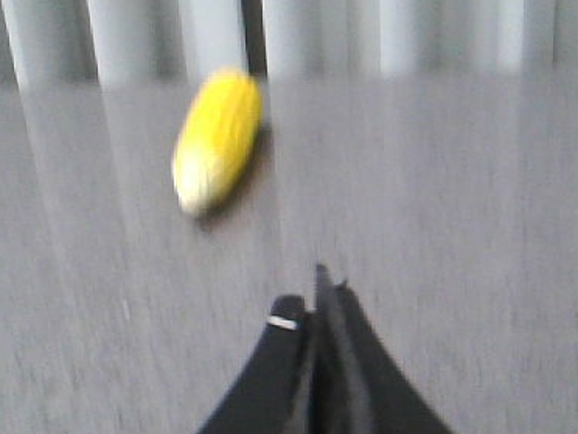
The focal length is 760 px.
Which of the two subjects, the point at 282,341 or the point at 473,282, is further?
the point at 473,282

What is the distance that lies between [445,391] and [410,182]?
0.213 m

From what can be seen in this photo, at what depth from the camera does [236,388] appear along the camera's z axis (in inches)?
3.48

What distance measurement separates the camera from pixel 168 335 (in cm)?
37.7

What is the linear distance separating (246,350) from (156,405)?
4.9 centimetres

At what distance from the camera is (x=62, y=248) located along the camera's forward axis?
465mm

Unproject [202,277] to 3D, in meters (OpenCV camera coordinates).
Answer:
(-0.047, 0.033, 0.423)

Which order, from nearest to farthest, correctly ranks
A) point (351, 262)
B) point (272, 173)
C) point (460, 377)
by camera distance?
point (460, 377), point (351, 262), point (272, 173)

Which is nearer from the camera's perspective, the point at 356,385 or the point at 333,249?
the point at 356,385

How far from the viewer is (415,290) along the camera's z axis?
397 mm

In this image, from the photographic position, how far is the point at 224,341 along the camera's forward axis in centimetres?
37.0

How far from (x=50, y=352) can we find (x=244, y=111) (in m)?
0.241

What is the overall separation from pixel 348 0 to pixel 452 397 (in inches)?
19.62

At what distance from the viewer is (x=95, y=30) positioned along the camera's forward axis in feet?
2.509

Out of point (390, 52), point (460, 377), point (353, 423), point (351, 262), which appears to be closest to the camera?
point (353, 423)

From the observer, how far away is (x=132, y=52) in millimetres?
775

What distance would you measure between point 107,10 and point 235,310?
1.525 ft

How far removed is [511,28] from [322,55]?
0.186m

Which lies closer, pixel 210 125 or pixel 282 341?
pixel 282 341

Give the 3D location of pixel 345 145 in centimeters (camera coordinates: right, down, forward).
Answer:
(4.4, -5.5, 58.9)

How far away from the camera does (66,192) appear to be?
0.543m

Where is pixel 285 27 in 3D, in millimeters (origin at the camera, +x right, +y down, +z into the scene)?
(-4, -185, 734)

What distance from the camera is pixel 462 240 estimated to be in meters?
0.439
